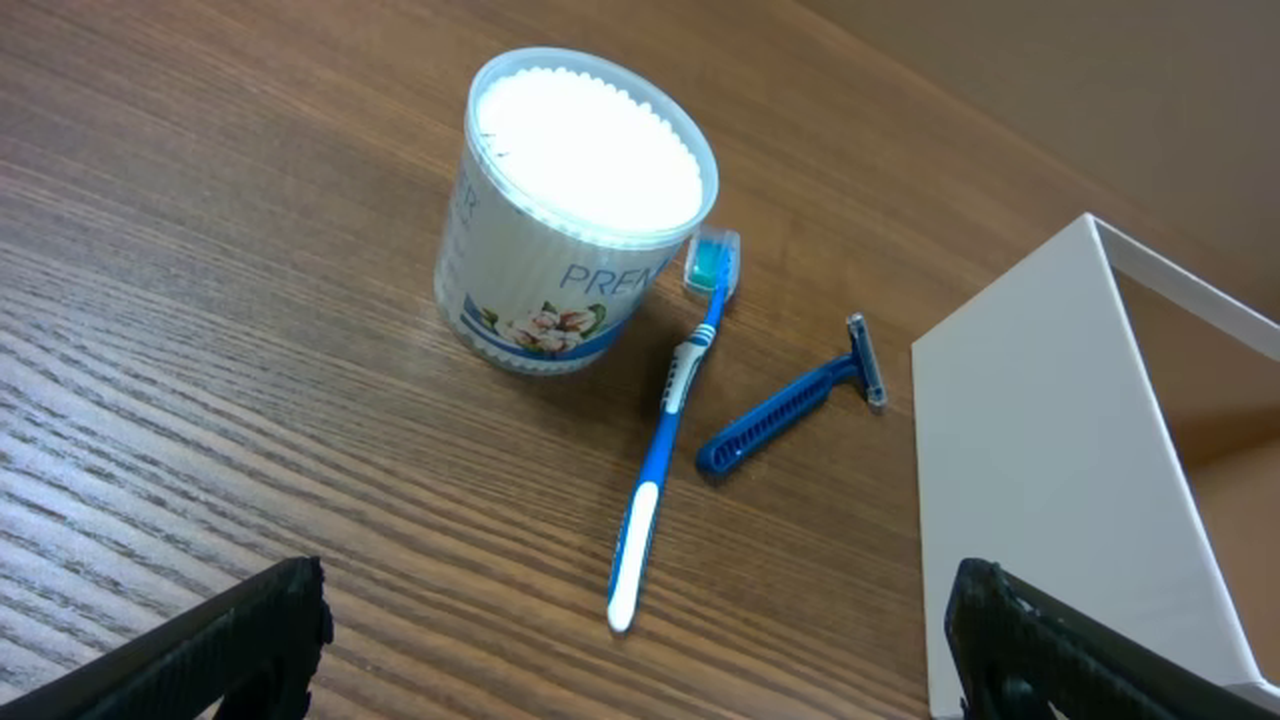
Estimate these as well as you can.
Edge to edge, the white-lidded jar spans 7.0 cm.
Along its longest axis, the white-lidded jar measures 10.9 cm.
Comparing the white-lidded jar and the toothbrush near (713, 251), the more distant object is the toothbrush.
